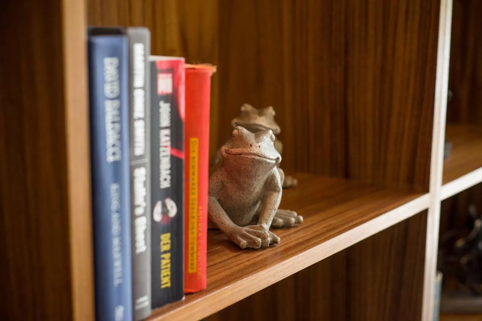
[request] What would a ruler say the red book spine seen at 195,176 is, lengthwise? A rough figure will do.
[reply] 18 cm.
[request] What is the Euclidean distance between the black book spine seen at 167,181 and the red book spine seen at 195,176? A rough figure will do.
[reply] 3 cm.
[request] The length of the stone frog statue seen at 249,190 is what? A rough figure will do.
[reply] 11 cm.
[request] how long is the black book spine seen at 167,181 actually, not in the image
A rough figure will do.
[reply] 19 cm.
